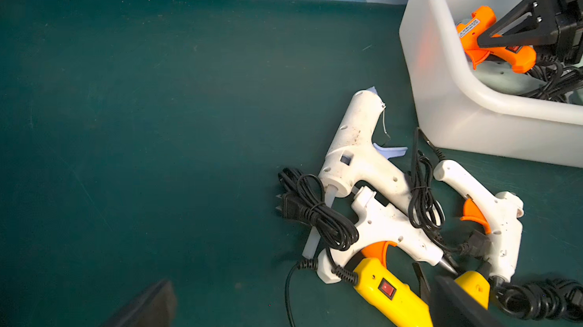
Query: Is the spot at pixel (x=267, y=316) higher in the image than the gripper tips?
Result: No.
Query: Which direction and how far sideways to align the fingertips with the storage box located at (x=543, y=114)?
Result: My estimate is 0.23m right.
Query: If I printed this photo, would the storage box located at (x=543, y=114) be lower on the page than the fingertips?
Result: No.
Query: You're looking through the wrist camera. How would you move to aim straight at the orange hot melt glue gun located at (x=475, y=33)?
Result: Move 0.23m right and 0.03m up to align with the orange hot melt glue gun located at (x=475, y=33).
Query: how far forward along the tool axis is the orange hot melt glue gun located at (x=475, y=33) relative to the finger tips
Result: I'd say 0.31m.
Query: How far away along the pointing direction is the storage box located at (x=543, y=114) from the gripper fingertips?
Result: 0.17m forward.
